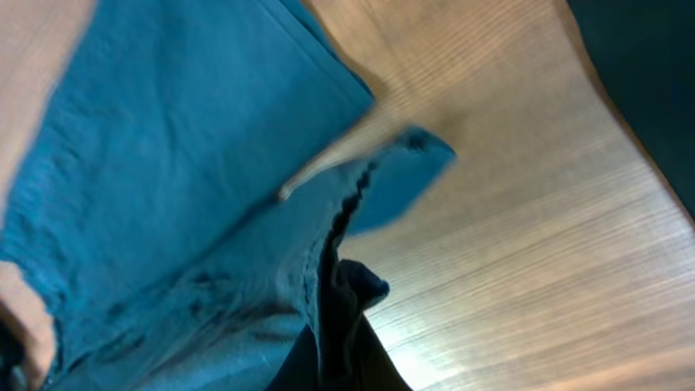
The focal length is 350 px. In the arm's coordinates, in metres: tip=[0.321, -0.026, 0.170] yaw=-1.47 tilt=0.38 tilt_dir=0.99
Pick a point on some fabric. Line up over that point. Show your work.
Fabric: at (637, 32)
Going straight down, the gripper lands at: (418, 197)
Offset right in the image ≈ 0.120 m
Offset up in the image ≈ 0.105 m
Image right, in the arm's axes = (cos(yaw), sin(yaw)) = (cos(-1.47), sin(-1.47)) = (0.101, -0.995)
Image up, in the arm's axes = (-sin(yaw), cos(yaw)) = (0.995, 0.101)
Move = offset right × image right + offset up × image up = 0.120 × (0.101, -0.995) + 0.105 × (0.995, 0.101) = (0.117, -0.109) m
New position = tip + move = (0.321, -0.026) + (0.117, -0.109) = (0.438, -0.135) m
Length of the move = √(0.117² + (-0.109)²) = 0.160 m
Lined up to begin with (within 0.02 m)? 0.160 ≥ 0.02, so no
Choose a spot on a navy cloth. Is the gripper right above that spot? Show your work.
Navy cloth: at (185, 272)
Going straight down, the gripper lands at: (418, 197)
Offset right in the image ≈ -0.228 m
Offset up in the image ≈ -0.092 m
Image right, in the arm's axes = (cos(yaw), sin(yaw)) = (cos(-1.47), sin(-1.47)) = (0.101, -0.995)
Image up, in the arm's axes = (-sin(yaw), cos(yaw)) = (0.995, 0.101)
Move = offset right × image right + offset up × image up = -0.228 × (0.101, -0.995) + (-0.092) × (0.995, 0.101) = (-0.115, 0.218) m
New position = tip + move = (0.321, -0.026) + (-0.115, 0.218) = (0.206, 0.192) m
Length of the move = √((-0.115)² + 0.218²) = 0.246 m
Lined up (within 0.02 m)? 0.246 ≥ 0.02, so no
